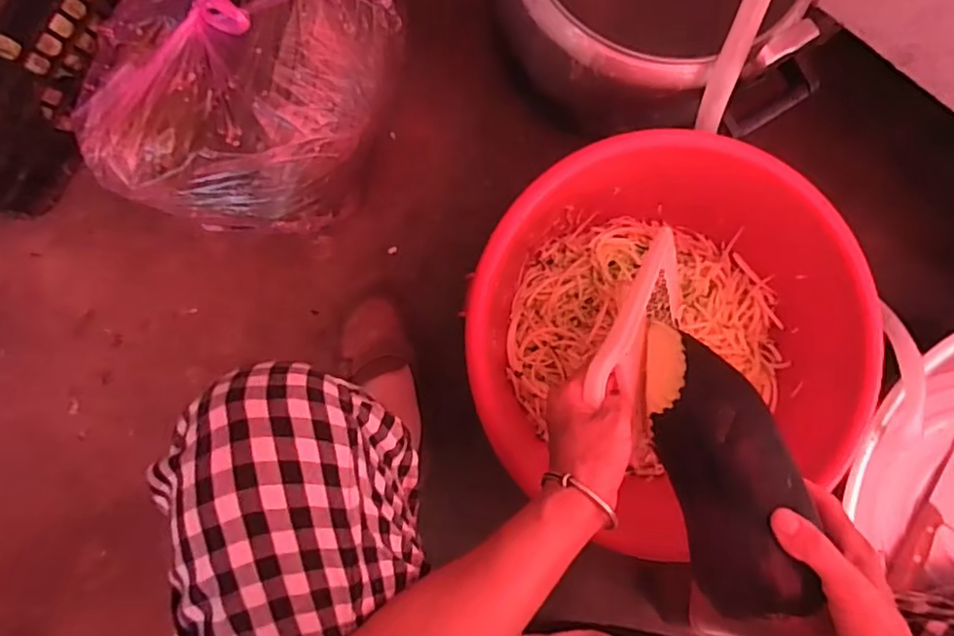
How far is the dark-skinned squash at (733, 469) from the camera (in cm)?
47.7
